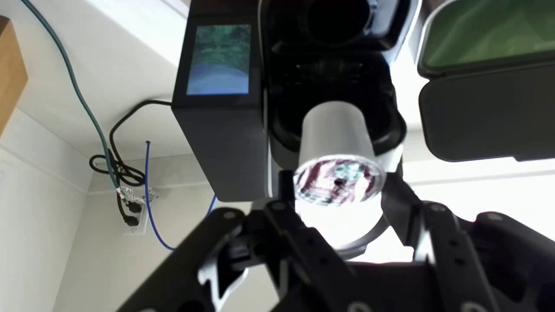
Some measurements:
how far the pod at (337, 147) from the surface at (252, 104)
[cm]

Looks like 14.6 cm.

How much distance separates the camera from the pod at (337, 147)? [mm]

Maybe 151 mm.

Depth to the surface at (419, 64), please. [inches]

Maybe 15.3 in.

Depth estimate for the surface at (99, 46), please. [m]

Looks like 0.615 m.

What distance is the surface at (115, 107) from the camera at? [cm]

78.1 cm, roughly.

